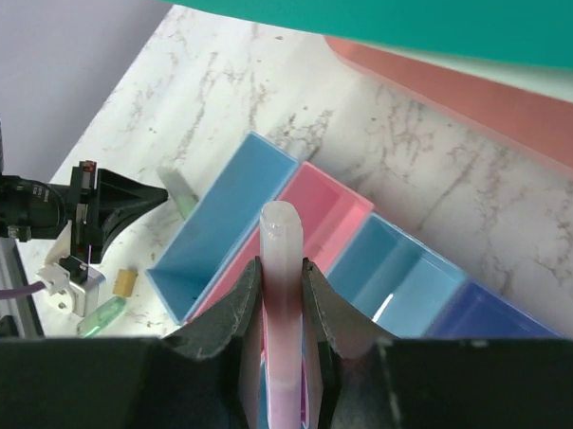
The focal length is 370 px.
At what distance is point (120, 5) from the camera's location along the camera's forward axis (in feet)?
2.091

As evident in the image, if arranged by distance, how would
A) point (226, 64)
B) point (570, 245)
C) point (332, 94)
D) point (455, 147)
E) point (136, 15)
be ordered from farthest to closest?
1. point (136, 15)
2. point (226, 64)
3. point (332, 94)
4. point (455, 147)
5. point (570, 245)

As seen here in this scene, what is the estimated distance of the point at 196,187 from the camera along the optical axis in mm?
463

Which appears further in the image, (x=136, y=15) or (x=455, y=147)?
(x=136, y=15)

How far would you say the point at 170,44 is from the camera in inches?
23.89

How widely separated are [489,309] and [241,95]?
36.7 centimetres

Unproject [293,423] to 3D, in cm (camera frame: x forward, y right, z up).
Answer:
(16.0, 0.3, -9.2)

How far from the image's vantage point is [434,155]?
31.7cm

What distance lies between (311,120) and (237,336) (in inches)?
13.78

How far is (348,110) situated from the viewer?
1.245ft

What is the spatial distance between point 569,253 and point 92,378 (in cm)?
29.9

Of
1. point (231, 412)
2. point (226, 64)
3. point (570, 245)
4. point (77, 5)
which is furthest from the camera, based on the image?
point (77, 5)

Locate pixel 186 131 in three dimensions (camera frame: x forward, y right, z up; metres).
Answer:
(0.509, -0.137, 0.114)

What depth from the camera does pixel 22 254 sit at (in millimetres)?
645

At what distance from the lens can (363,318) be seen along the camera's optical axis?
0.088 m

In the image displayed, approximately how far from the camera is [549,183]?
266 mm

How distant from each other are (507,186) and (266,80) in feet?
0.982

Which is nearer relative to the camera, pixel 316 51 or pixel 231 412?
pixel 231 412

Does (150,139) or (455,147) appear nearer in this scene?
(455,147)

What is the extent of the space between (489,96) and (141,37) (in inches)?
24.85

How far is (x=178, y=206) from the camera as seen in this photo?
0.469 meters

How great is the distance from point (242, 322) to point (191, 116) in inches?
18.63

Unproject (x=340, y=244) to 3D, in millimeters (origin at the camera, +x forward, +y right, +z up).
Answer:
(333, 48, -27)
